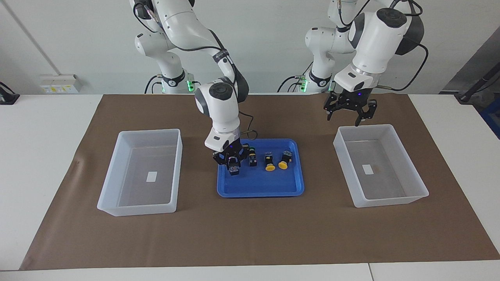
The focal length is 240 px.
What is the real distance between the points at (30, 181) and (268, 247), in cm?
94.5
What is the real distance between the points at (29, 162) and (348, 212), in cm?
128.0
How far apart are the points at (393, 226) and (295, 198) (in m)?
0.358
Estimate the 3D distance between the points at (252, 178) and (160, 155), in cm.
40.4
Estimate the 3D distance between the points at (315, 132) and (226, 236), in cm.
60.1
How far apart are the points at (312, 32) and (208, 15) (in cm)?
74.7
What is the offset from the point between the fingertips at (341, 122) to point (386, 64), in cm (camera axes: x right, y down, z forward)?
3.8, -13.1, -19.3
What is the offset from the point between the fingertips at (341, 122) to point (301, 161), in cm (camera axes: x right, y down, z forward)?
-9.3, 15.0, 20.2
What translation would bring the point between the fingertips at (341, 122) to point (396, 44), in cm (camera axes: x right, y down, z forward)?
3.4, -16.4, -24.3
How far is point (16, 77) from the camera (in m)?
1.830
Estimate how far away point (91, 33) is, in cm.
159.0
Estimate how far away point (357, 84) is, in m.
0.615
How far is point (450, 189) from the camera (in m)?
0.962
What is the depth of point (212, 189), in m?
0.927
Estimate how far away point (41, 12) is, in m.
1.465
